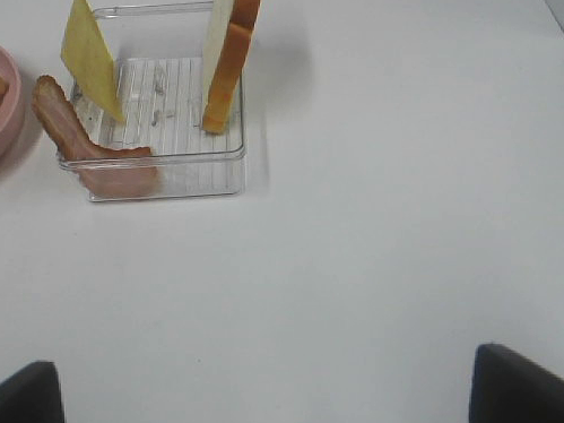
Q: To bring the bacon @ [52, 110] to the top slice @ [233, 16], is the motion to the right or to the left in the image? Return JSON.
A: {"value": "right"}
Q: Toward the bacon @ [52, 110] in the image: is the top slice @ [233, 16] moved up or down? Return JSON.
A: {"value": "down"}
